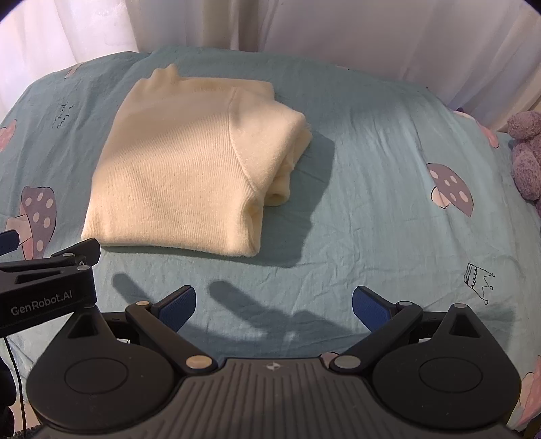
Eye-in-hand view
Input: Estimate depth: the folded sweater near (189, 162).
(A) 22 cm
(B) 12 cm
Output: A
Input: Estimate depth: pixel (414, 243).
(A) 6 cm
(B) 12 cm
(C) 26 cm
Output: C
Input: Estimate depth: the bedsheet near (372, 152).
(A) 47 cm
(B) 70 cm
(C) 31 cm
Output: C
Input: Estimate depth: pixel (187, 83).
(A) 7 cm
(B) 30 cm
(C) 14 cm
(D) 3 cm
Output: B
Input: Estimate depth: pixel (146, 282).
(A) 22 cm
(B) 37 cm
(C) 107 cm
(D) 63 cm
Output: A
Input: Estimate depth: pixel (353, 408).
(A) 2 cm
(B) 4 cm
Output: B
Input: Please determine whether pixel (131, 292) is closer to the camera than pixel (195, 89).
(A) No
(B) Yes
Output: B
